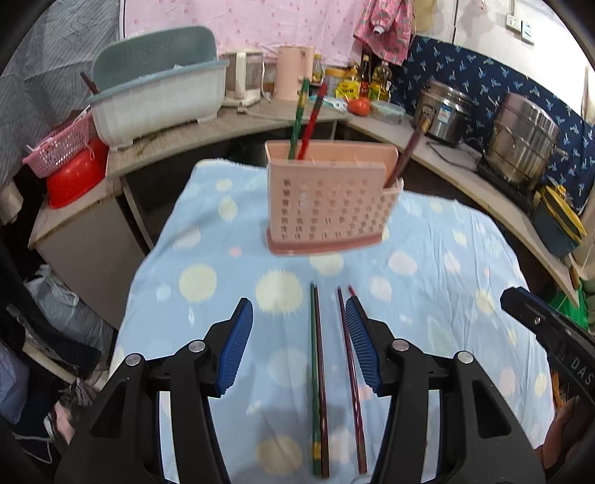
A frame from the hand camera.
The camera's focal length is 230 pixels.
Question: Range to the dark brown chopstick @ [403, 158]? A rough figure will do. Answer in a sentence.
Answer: The photo places the dark brown chopstick @ [403, 158] at a depth of 29cm.

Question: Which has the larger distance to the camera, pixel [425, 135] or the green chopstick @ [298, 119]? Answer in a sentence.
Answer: Of pixel [425, 135] and the green chopstick @ [298, 119], the more remote from the camera is pixel [425, 135].

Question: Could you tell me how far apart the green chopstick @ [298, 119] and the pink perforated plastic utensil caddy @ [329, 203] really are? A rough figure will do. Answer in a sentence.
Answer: Between the green chopstick @ [298, 119] and the pink perforated plastic utensil caddy @ [329, 203], the distance is 11cm.

